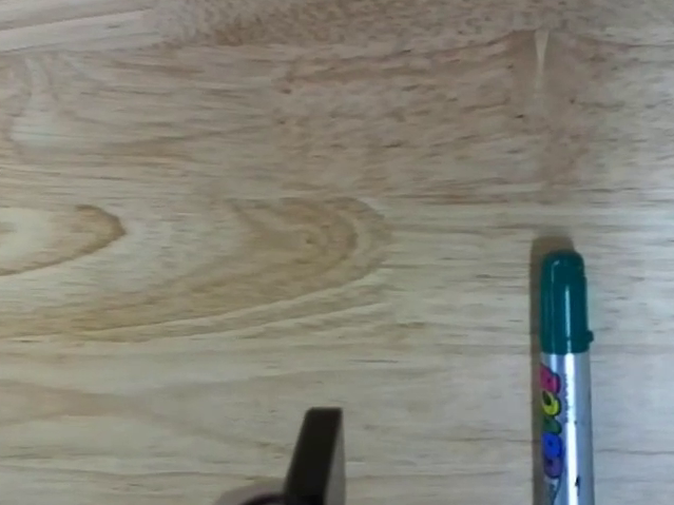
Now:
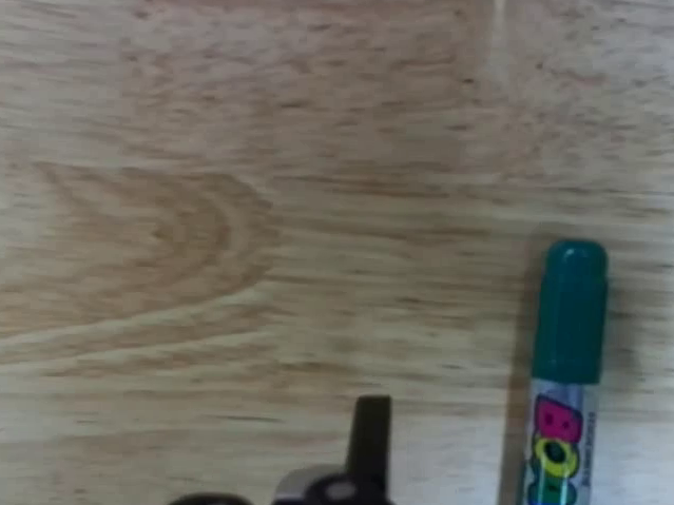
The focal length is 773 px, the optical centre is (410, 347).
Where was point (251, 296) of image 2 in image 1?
[374, 279]
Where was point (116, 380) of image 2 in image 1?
[289, 339]
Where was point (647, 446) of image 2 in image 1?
[660, 370]
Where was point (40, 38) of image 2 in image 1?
[221, 114]
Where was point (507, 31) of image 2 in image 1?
[547, 76]
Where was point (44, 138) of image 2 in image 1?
[230, 182]
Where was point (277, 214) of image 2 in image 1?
[388, 222]
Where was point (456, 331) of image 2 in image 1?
[518, 296]
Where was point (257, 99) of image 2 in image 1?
[369, 143]
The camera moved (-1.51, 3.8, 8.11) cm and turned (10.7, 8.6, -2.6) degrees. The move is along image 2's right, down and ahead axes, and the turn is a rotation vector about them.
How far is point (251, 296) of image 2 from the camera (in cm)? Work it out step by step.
Same point in image 1: (374, 279)
Lens distortion: small
Without the rotation = (374, 279) rotated by (-10.7, -8.6, 2.6) degrees = (256, 420)
Disparity in y = 420 - 296 = 124 px
Pixels from centre = 420 - 347 = 73 px
Depth = (focal length * move down - pixels from centre * move ahead) / disparity = (773 * 3.8 - 73 * 8.11) / 124 = (2937.4 - 592.03) / 124 = 2345.37 / 124 = 18.9 cm
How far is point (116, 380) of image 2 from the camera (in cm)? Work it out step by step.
Same point in image 1: (289, 339)
Lens distortion: small
Without the rotation = (289, 339) rotated by (-10.7, -8.6, 2.6) degrees = (160, 479)
Disparity in y = 479 - 380 = 99 px
Pixels from centre = 479 - 347 = 132 px
Depth = (focal length * move down - pixels from centre * move ahead) / disparity = (773 * 3.8 - 132 * 8.11) / 99 = (2937.4 - 1070.52) / 99 = 1866.88 / 99 = 18.9 cm
